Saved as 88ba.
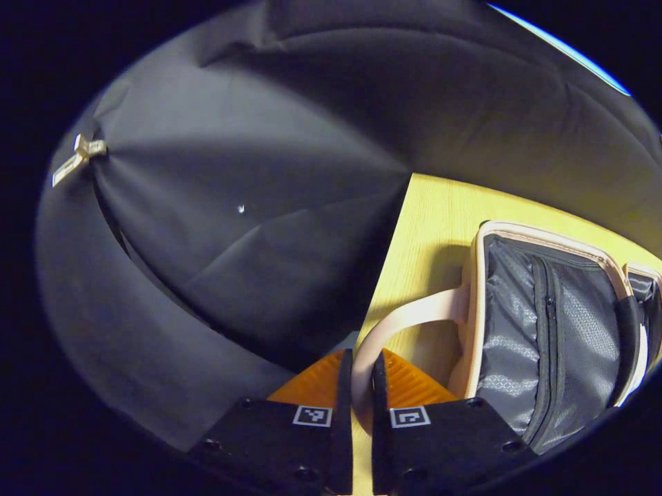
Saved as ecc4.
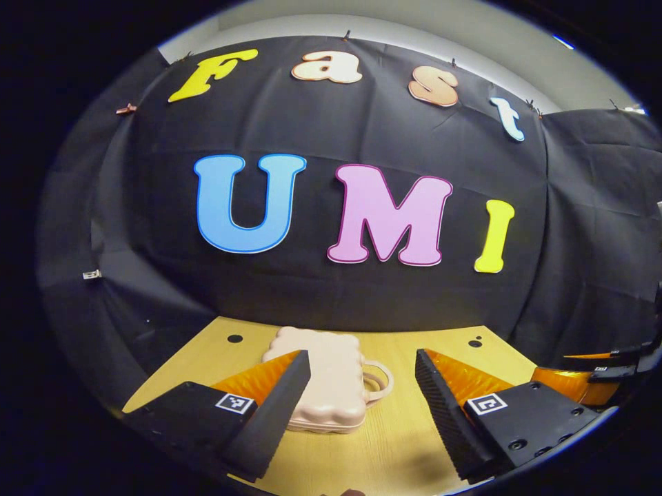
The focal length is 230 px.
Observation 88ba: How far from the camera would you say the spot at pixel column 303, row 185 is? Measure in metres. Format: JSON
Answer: {"answer_m": 0.344}
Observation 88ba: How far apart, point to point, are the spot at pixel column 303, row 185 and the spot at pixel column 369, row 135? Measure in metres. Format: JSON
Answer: {"answer_m": 0.138}
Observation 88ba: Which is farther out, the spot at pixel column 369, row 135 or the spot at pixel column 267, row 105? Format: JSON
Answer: {"answer": "spot at pixel column 369, row 135"}
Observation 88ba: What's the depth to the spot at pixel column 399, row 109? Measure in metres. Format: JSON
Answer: {"answer_m": 0.215}
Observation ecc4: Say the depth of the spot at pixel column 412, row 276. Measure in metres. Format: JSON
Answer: {"answer_m": 0.626}
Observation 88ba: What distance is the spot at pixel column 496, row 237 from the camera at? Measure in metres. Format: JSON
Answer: {"answer_m": 0.161}
